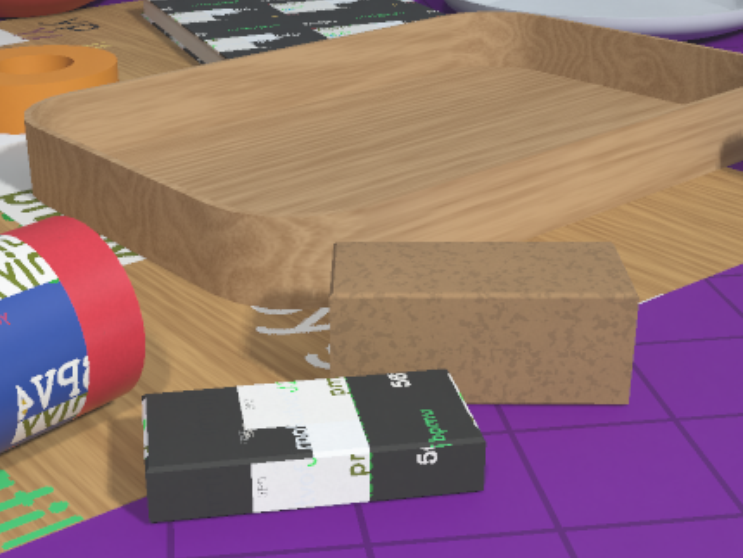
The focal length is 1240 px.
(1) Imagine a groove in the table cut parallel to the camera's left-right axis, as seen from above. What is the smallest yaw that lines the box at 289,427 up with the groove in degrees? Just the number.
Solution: 11
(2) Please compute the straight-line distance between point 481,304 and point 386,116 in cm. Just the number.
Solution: 22.2
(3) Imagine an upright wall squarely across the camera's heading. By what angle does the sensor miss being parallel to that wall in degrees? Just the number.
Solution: 24
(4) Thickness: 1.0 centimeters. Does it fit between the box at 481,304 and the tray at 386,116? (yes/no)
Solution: yes
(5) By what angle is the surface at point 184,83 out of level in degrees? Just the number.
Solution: 90
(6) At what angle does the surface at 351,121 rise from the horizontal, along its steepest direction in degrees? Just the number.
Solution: 0
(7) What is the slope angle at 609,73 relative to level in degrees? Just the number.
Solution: 90
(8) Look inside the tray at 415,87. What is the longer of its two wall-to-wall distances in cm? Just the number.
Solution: 23.5
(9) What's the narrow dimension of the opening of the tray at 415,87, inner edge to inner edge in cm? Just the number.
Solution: 15.0
